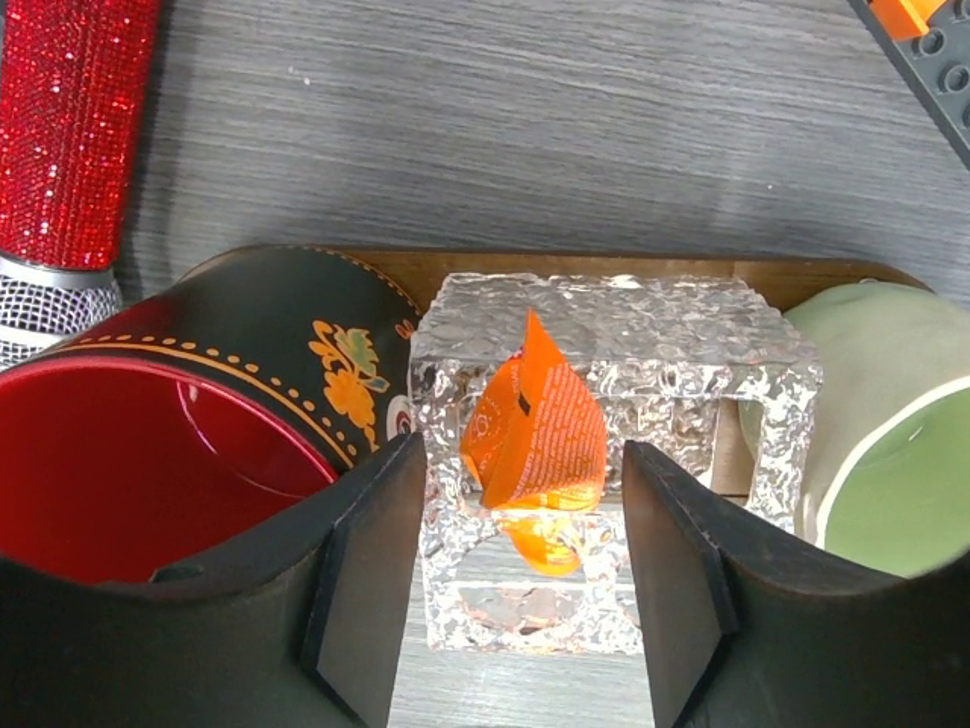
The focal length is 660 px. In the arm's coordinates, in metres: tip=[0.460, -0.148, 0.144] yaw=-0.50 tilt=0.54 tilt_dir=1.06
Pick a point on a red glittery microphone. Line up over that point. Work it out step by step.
Red glittery microphone: pixel (34, 294)
Where the gripper would land: (517, 445)
Offset right in the image ≈ -0.164 m
Offset up in the image ≈ 0.016 m
Image right, in the arm's axes = (cos(yaw), sin(yaw)) = (cos(-0.50), sin(-0.50)) = (0.878, -0.479)
Image up, in the arm's axes = (-sin(yaw), cos(yaw)) = (0.479, 0.878)
Move = offset right · image right + offset up · image up = -0.164 · (0.878, -0.479) + 0.016 · (0.479, 0.878) = (-0.136, 0.093) m
New position = tip + move = (0.460, -0.148) + (-0.136, 0.093) = (0.324, -0.055) m
Distance to move = √((-0.136)² + 0.093²) = 0.165 m
Lined up already (within 0.02 m)? 0.165 ≥ 0.02, so no
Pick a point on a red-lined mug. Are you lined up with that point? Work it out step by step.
Red-lined mug: pixel (132, 446)
Where the gripper would land: (517, 445)
Offset right in the image ≈ -0.126 m
Offset up in the image ≈ -0.029 m
Image right, in the arm's axes = (cos(yaw), sin(yaw)) = (cos(-0.50), sin(-0.50)) = (0.878, -0.479)
Image up, in the arm's axes = (-sin(yaw), cos(yaw)) = (0.479, 0.878)
Move = offset right · image right + offset up · image up = -0.126 · (0.878, -0.479) + (-0.029) · (0.479, 0.878) = (-0.125, 0.035) m
New position = tip + move = (0.460, -0.148) + (-0.125, 0.035) = (0.335, -0.113) m
Distance to move = √((-0.125)² + 0.035²) = 0.130 m
Lined up (within 0.02 m)? 0.130 ≥ 0.02, so no
